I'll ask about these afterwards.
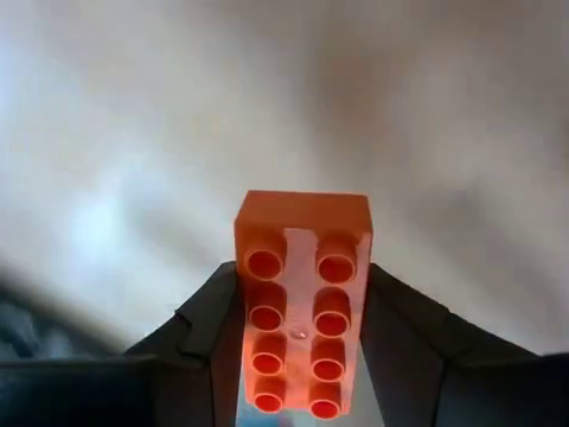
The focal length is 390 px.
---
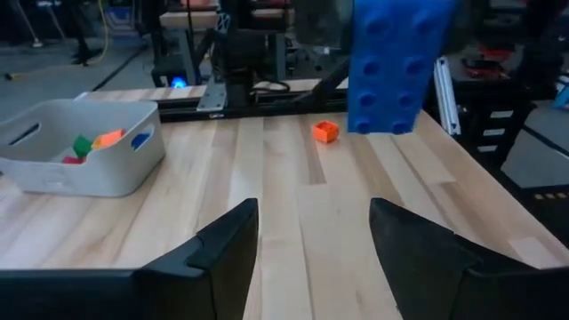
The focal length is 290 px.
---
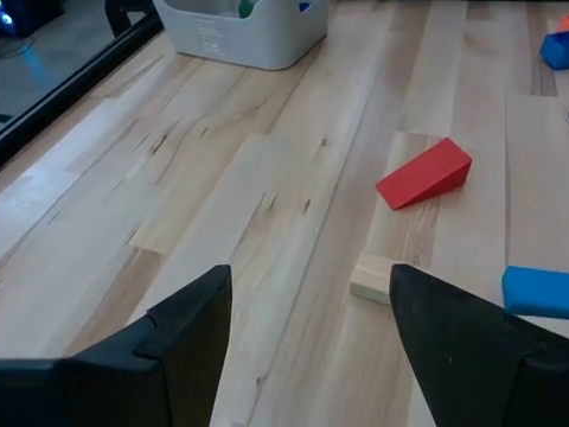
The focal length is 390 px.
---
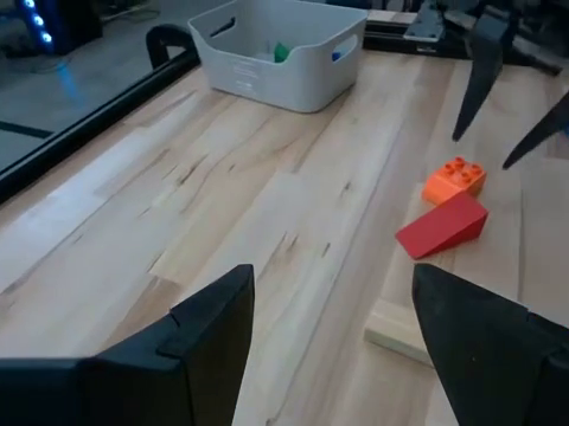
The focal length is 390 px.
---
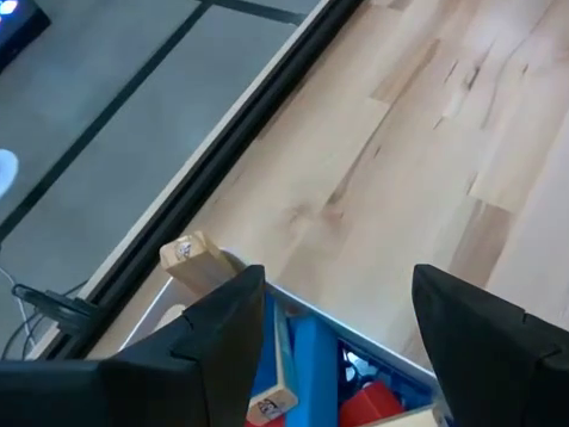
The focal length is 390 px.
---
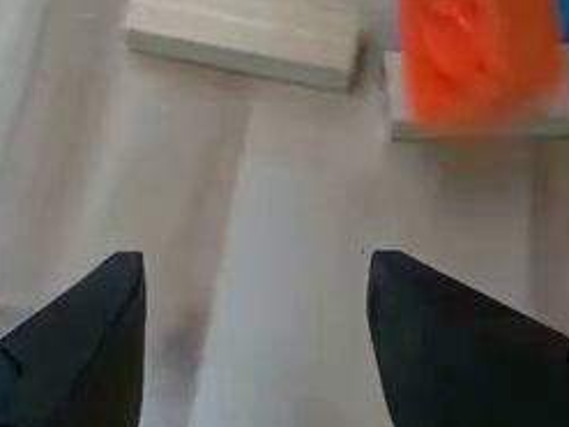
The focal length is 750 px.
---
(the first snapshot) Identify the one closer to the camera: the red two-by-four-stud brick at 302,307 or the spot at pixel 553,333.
red two-by-four-stud brick at 302,307
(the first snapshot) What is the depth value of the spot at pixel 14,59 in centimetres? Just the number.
14.3
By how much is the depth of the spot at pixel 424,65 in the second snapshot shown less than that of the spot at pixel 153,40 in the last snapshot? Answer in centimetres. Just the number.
12.8
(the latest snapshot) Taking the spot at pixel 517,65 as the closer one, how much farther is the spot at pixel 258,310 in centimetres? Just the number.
6.1
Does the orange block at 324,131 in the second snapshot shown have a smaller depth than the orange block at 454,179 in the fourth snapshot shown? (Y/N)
N
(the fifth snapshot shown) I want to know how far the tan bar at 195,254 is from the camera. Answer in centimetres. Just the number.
19.8
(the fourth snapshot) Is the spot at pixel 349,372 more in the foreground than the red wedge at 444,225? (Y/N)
Y
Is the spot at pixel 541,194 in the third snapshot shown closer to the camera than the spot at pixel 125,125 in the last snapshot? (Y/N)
N
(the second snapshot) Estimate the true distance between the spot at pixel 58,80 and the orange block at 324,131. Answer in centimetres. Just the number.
370.5
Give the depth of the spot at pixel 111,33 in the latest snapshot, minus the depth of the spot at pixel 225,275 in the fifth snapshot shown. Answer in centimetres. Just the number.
3.9
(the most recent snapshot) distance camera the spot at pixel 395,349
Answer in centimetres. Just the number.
10.1
